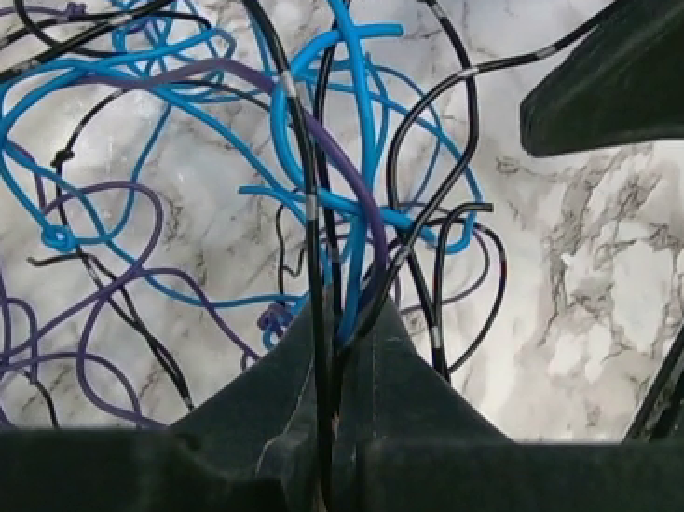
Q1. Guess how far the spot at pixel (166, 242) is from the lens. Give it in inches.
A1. ~9.9 in

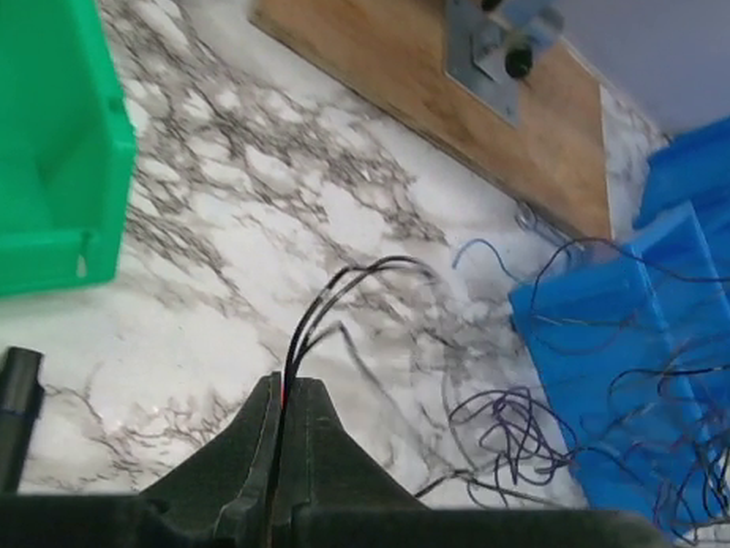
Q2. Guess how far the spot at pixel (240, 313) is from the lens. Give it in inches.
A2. ~13.3 in

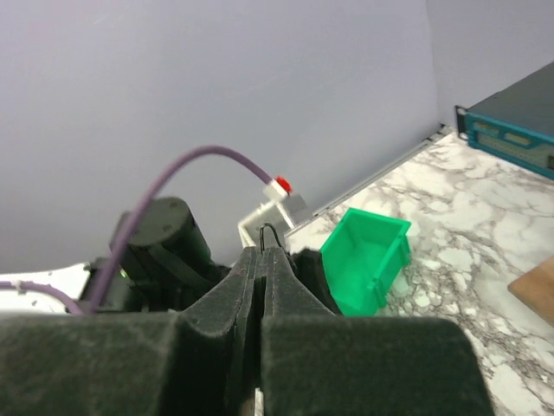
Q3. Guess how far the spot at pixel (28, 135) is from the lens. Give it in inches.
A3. ~20.6 in

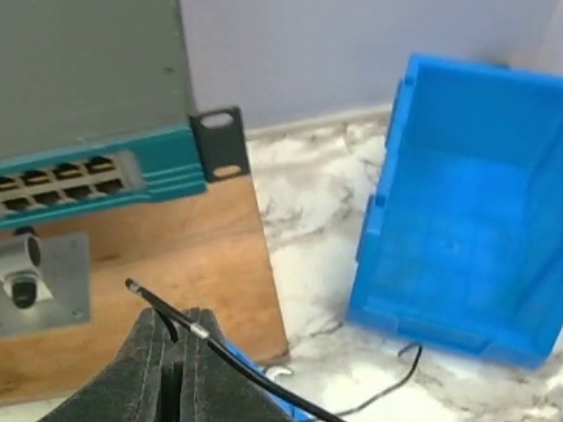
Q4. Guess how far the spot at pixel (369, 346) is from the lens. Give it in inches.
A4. ~21.1 in

